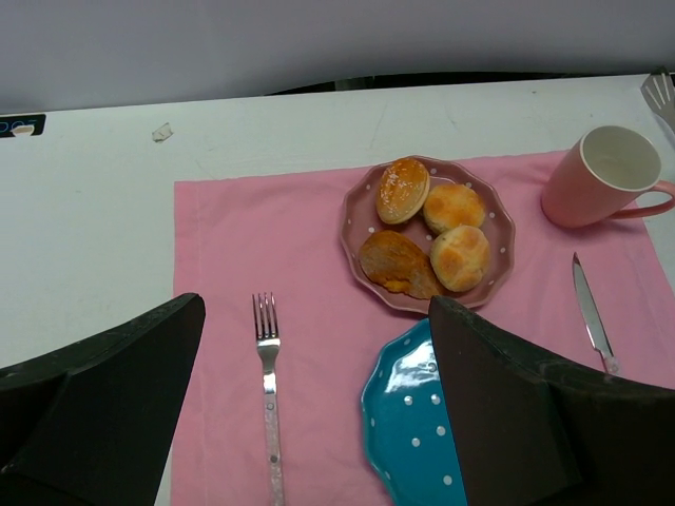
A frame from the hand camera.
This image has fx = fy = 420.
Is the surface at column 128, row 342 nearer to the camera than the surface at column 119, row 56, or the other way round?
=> The closer one is the surface at column 128, row 342.
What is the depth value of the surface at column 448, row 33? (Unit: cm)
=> Roughly 52.0 centimeters from the viewpoint.
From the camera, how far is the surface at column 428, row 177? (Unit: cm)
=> Estimated at 45.9 centimeters.
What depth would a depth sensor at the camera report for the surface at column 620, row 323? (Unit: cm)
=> Around 44.1 centimeters.
